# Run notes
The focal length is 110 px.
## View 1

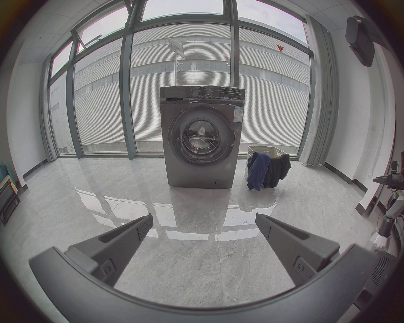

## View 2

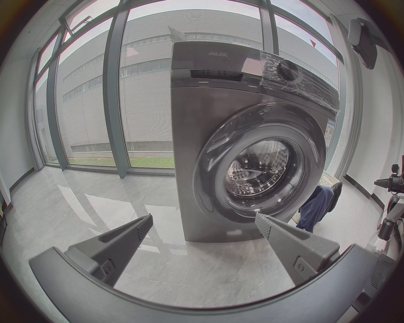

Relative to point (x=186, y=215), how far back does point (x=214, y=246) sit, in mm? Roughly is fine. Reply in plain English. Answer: Just about 103 mm.
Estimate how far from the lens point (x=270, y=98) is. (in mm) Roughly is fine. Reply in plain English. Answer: I'd say 223 mm.
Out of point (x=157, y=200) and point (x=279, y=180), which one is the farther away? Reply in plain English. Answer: Point (x=157, y=200) sits farther back.
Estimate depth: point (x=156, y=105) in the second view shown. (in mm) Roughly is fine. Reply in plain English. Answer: Approximately 900 mm.
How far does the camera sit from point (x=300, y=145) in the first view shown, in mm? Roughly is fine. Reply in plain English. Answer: Roughly 1609 mm.
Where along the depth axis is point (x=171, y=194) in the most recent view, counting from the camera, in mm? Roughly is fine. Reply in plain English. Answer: Looks like 907 mm.
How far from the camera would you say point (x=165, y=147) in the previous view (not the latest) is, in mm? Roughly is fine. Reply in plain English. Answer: The camera is 821 mm from point (x=165, y=147) in the previous view (not the latest).
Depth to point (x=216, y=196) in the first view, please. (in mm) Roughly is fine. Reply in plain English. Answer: It's about 901 mm away.
